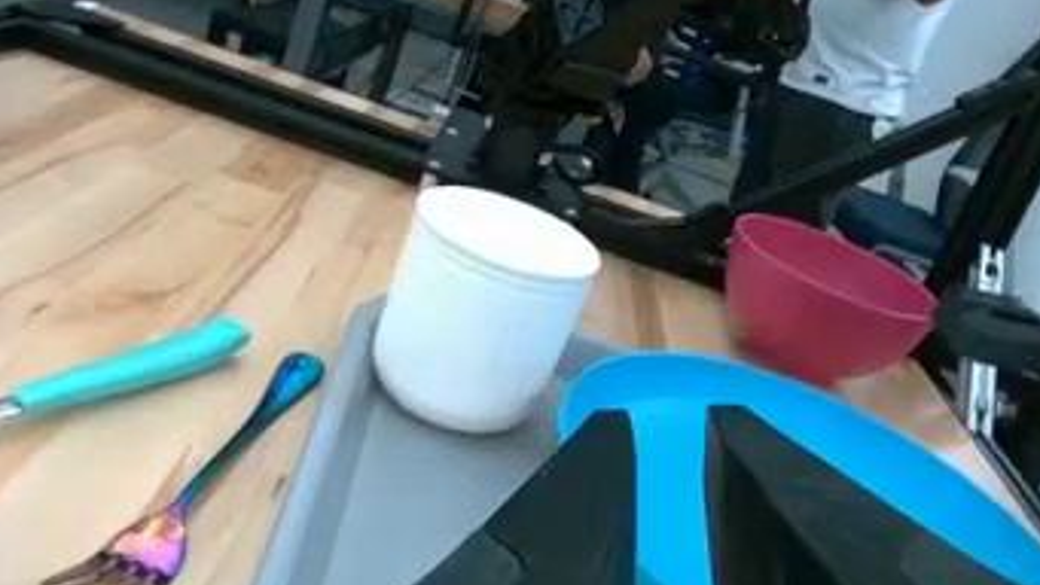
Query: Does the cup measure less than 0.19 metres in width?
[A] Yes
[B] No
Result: [A] Yes
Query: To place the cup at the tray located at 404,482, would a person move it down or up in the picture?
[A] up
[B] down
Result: [B] down
